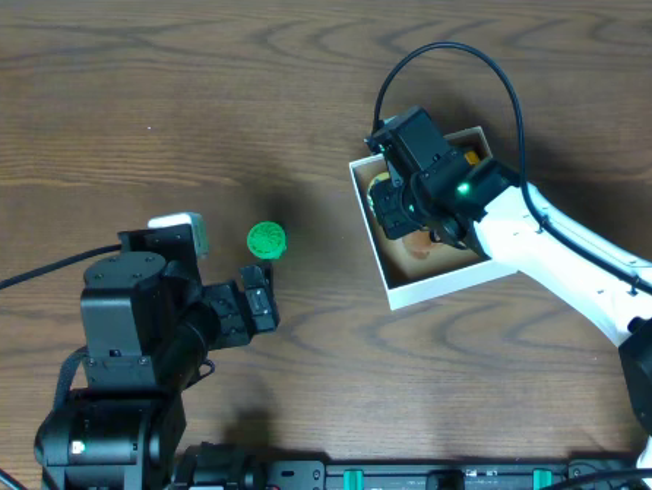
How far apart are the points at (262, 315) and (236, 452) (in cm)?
18.9
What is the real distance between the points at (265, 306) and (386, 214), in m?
0.20
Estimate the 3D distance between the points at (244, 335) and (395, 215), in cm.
23.7
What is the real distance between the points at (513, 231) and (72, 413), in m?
0.35
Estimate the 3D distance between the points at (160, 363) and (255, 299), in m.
0.12
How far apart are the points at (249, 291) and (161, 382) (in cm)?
13.8
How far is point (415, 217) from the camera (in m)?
0.73
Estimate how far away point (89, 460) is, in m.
0.43
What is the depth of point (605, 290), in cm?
49.2
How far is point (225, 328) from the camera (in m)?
0.60
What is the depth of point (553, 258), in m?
0.53
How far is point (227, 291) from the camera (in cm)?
58.7
